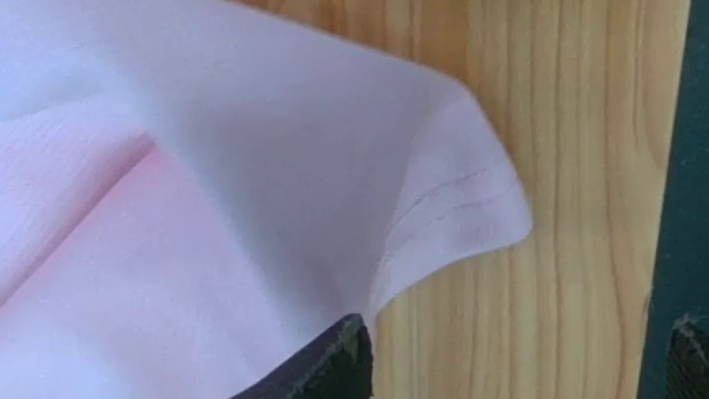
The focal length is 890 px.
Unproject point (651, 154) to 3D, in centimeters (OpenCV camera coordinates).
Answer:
(6.0, -0.9, 17.2)

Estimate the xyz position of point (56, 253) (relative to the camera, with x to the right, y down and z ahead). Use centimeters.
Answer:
(-5.9, 1.1, 19.4)

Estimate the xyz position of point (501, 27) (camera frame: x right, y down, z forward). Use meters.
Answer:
(0.028, -0.033, 0.167)

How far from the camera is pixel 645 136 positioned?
171 mm

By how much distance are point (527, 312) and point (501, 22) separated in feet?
0.219

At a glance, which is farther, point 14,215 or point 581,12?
point 14,215

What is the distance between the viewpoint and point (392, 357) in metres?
0.210

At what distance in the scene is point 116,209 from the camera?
18.8cm

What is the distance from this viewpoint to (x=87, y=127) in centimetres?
18.2

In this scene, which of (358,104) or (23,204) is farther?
(23,204)

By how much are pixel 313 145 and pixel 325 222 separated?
0.016 meters

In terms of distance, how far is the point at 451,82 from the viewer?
0.172 metres

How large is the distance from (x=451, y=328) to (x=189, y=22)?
87mm

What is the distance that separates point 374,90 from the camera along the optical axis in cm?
17.1

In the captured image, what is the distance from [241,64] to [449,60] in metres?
0.039

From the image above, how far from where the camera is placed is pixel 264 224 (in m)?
0.174

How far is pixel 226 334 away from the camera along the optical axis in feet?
0.598

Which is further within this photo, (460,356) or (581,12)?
(460,356)

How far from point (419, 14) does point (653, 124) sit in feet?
0.166

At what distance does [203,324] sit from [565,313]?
7.7cm

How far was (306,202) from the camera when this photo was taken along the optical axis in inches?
6.91
